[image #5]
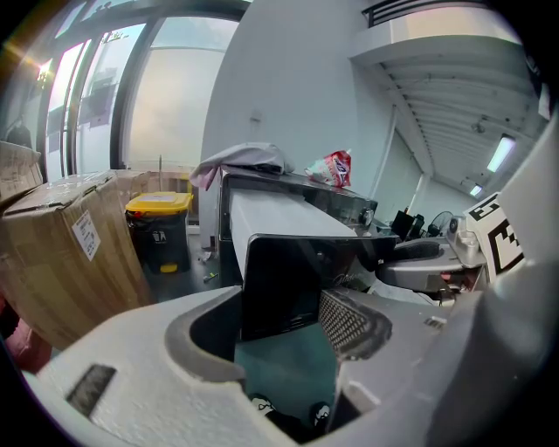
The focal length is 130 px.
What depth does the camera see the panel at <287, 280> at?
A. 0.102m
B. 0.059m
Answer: A. 0.102m
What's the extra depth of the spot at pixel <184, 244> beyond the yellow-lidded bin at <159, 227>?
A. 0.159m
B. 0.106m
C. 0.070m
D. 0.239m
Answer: A. 0.159m
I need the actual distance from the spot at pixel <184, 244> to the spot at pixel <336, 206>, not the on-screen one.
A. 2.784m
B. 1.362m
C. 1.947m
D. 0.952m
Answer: D. 0.952m
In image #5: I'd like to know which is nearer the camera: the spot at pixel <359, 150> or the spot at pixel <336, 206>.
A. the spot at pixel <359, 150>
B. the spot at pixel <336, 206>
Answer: B. the spot at pixel <336, 206>
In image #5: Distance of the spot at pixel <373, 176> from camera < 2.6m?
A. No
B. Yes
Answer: B. Yes
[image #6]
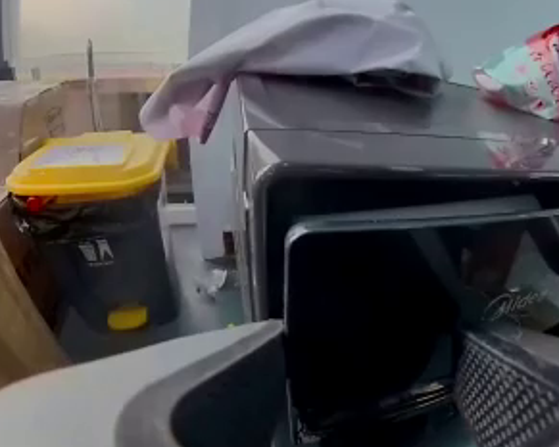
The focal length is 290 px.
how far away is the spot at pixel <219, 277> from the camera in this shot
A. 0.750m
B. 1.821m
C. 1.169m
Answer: C. 1.169m
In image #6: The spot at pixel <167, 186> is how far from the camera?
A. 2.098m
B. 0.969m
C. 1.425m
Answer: C. 1.425m
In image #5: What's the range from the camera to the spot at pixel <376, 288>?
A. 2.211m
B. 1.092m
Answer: B. 1.092m
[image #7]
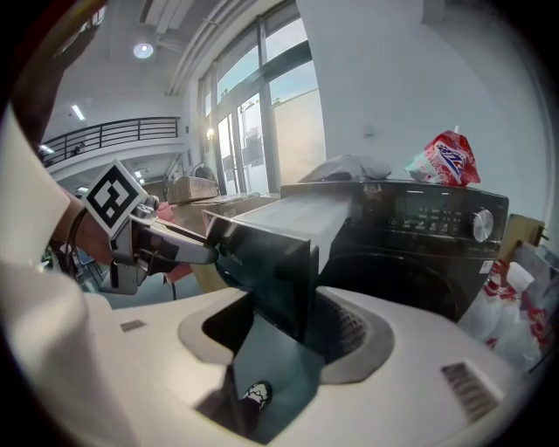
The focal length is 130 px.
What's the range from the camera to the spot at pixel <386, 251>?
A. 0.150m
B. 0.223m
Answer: B. 0.223m
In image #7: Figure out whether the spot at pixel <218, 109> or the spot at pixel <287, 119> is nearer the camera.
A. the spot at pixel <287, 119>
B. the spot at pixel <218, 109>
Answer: A. the spot at pixel <287, 119>
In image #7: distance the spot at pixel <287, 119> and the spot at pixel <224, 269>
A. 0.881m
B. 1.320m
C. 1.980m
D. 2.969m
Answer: C. 1.980m
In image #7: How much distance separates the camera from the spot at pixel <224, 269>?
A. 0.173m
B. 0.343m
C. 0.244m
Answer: A. 0.173m
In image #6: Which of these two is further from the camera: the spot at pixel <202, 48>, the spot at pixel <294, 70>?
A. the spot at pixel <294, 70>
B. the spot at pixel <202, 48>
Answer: B. the spot at pixel <202, 48>
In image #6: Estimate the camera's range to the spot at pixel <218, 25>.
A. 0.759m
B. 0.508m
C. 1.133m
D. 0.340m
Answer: A. 0.759m
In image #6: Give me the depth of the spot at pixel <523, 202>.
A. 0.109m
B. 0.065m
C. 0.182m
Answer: A. 0.109m
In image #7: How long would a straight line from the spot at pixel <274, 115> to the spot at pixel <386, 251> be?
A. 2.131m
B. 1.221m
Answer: A. 2.131m
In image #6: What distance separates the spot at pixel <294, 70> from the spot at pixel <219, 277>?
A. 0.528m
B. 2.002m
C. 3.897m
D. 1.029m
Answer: D. 1.029m
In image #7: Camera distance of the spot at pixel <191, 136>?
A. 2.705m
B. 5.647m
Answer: A. 2.705m
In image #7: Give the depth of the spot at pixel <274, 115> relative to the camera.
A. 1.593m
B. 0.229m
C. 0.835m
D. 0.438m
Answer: A. 1.593m
